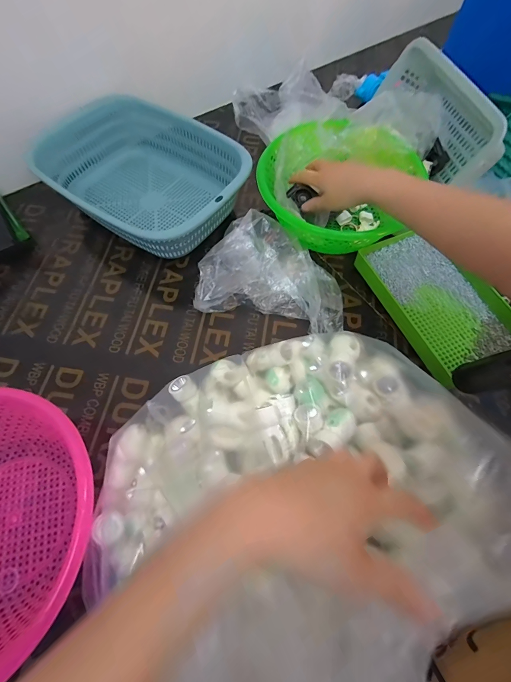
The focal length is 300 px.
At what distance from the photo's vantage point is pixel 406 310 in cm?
45.6

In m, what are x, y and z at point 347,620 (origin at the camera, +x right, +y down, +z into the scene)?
(0.054, 0.164, 0.174)

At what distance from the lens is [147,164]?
23.26 inches

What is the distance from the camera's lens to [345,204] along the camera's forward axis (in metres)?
0.418

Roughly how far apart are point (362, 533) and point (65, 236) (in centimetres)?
63.0

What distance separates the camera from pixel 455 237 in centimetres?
30.4

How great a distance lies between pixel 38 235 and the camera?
0.540 metres

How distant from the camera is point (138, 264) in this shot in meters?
0.513

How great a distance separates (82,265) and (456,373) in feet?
1.902

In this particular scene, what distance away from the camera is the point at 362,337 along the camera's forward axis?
374 millimetres

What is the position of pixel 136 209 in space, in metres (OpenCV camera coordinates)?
(-0.218, -0.240, 0.543)

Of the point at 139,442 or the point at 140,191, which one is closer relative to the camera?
the point at 139,442

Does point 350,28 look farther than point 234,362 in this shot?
Yes

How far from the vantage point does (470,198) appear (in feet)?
0.940

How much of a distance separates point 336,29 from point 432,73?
1.399 feet

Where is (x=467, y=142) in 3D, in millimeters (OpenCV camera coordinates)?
(345, -322, 481)

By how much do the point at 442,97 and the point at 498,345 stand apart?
0.427 m

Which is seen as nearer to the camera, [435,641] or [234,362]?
[435,641]

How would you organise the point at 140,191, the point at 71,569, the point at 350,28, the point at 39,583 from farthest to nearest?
1. the point at 350,28
2. the point at 140,191
3. the point at 39,583
4. the point at 71,569

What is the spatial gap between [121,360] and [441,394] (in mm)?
417

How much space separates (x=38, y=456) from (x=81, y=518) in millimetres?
151

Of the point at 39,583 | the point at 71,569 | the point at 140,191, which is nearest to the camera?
the point at 71,569

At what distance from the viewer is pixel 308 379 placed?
0.356 meters
